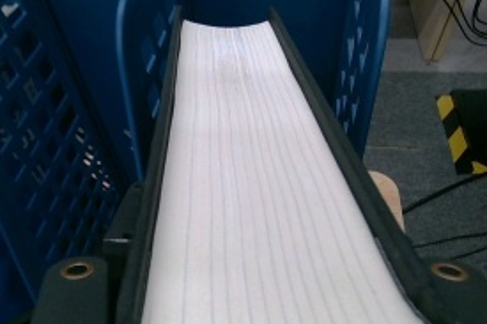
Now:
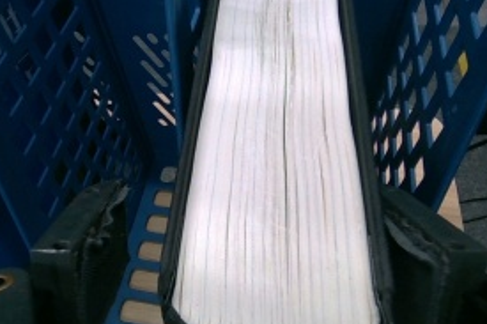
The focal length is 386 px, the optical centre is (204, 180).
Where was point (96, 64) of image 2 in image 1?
[93, 153]
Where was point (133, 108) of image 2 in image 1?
[125, 181]
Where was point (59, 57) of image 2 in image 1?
[64, 156]
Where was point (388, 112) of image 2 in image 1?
hidden
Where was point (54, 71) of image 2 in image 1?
[59, 167]
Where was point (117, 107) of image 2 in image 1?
[111, 183]
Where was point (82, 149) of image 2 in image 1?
[81, 223]
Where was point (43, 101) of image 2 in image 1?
[51, 192]
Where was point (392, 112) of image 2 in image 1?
hidden
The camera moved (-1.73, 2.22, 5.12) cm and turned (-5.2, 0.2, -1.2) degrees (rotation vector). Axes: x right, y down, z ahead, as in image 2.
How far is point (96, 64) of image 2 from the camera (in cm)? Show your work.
Same point in image 1: (93, 153)
Lens distortion: small
Without the rotation = (93, 153) rotated by (5.2, -0.2, 1.2) degrees = (91, 115)
Disparity in y = 115 - 64 = 51 px
Pixels from centre = 115 - 180 = -65 px
Depth = (focal length · move down - pixels from centre · move ahead) / disparity = (386 · 2.22 - (-65) · 5.12) / 51 = (856.92 - (-332.8)) / 51 = 1189.72 / 51 = 23.3 cm
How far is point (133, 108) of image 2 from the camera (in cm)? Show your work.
Same point in image 1: (125, 181)
Lens distortion: small
Without the rotation = (125, 181) rotated by (5.2, -0.2, 1.2) degrees = (124, 144)
Disparity in y = 144 - 108 = 36 px
Pixels from centre = 144 - 180 = -36 px
Depth = (focal length · move down - pixels from centre · move ahead) / disparity = (386 · 2.22 - (-36) · 5.12) / 36 = (856.92 - (-184.32)) / 36 = 1041.24 / 36 = 28.9 cm
